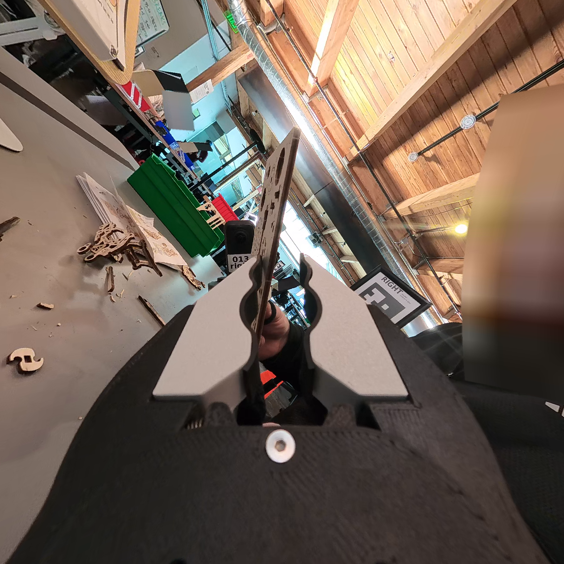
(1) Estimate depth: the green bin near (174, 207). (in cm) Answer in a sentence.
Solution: The green bin near (174, 207) sits about 66.4 cm away.
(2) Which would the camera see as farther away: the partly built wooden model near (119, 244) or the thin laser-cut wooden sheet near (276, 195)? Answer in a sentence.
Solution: That would be the partly built wooden model.
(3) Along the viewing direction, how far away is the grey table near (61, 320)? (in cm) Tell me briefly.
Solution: Estimated at 20.7 cm.
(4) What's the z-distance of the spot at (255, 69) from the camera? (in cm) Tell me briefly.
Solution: Maybe 433.1 cm.
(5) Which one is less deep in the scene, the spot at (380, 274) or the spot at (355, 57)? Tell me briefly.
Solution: The spot at (380, 274), it seems.
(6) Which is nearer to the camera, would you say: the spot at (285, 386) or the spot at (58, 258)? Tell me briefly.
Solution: Going with the spot at (58, 258).
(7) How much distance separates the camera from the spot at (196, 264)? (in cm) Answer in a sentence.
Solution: I'd say 70.8 cm.
